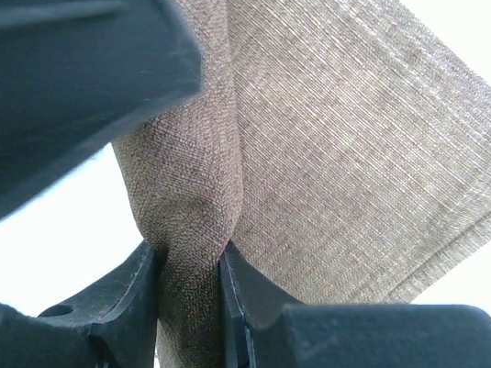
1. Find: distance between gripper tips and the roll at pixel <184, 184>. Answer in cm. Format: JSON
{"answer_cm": 3.7}
